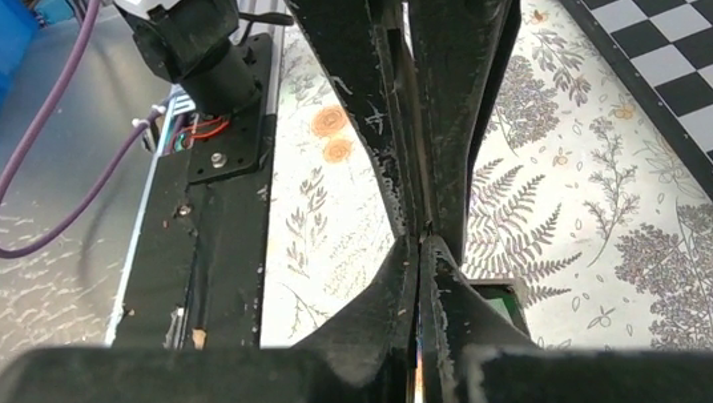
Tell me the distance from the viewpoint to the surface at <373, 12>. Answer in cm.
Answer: 11.1
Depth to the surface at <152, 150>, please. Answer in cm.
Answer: 59.8
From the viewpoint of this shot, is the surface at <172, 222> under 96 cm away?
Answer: Yes.
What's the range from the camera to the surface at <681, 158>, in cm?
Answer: 37.0
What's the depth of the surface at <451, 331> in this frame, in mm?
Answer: 84
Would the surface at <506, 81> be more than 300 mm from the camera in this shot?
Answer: Yes.
